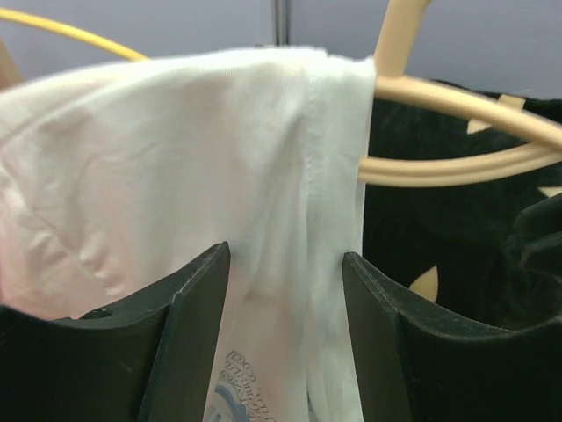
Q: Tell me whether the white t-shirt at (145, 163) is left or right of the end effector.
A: Going by the photo, left.
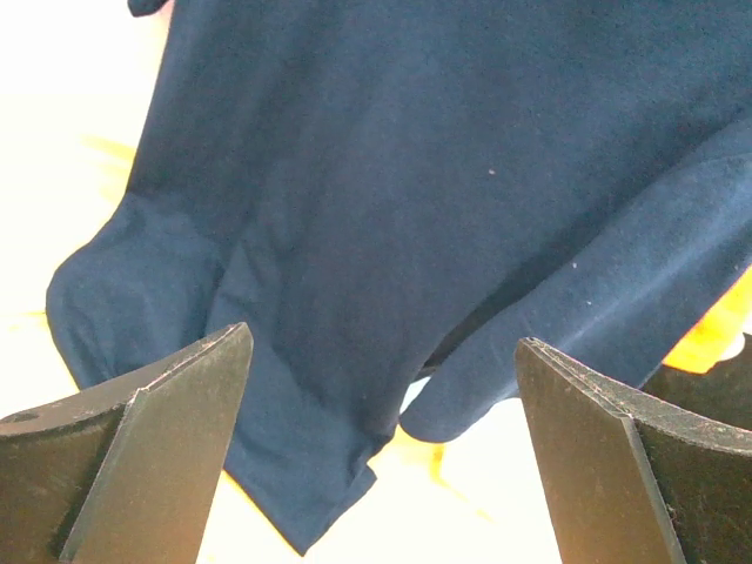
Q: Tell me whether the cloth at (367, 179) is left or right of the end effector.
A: Going by the photo, left.
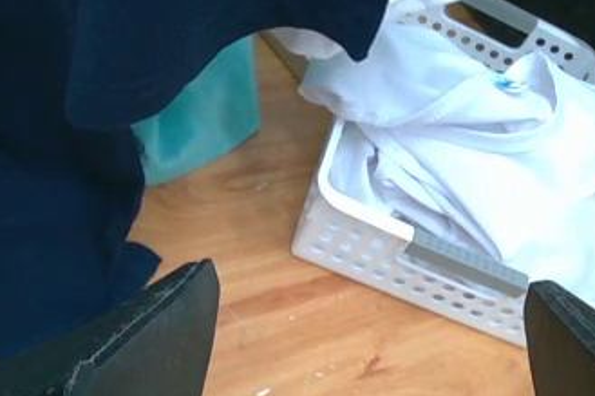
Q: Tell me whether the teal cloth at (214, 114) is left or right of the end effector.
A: Going by the photo, left.
